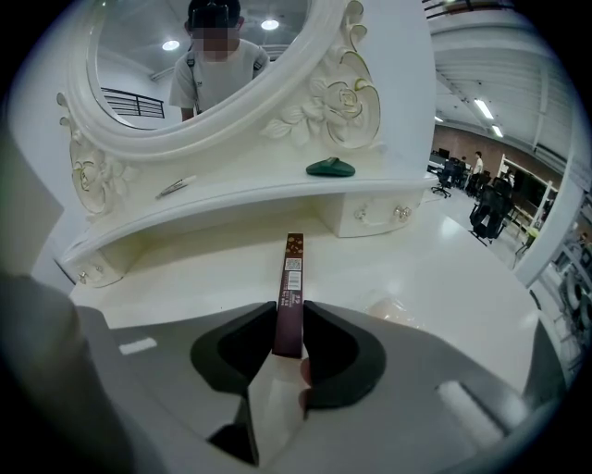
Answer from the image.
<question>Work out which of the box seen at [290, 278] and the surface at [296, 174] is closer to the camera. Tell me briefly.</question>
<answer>The box seen at [290, 278], by the look of it.</answer>
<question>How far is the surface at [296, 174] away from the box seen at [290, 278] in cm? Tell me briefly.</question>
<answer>Around 11.3 cm.</answer>
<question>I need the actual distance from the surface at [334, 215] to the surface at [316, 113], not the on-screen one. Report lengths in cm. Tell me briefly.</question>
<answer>My estimate is 16.6 cm.</answer>
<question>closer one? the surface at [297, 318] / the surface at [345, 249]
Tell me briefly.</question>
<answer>The surface at [297, 318], it seems.</answer>
